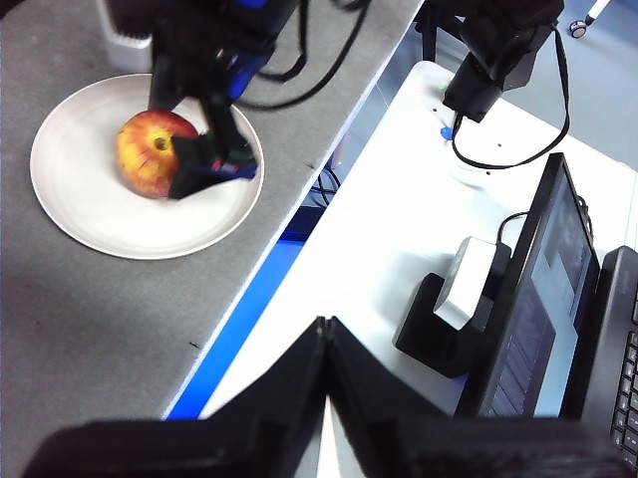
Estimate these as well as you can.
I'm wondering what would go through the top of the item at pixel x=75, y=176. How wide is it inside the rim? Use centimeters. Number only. 18.6
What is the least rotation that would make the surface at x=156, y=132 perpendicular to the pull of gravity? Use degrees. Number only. 15
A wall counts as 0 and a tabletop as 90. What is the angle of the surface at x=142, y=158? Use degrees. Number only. 58
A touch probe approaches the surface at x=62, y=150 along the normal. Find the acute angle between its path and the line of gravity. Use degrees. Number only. 19
